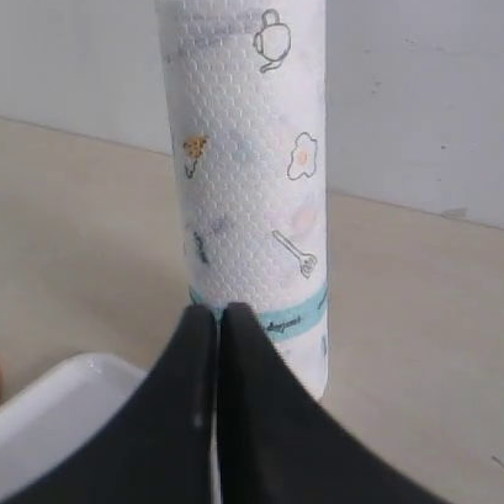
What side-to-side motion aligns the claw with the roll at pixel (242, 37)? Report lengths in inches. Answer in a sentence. The TCP must translate sideways to align with the roll at pixel (242, 37), by 0.4 inches right.
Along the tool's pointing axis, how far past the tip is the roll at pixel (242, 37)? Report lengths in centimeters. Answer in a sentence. For the fingertips to be even with the roll at pixel (242, 37), the arm must advance 16.4 centimeters.
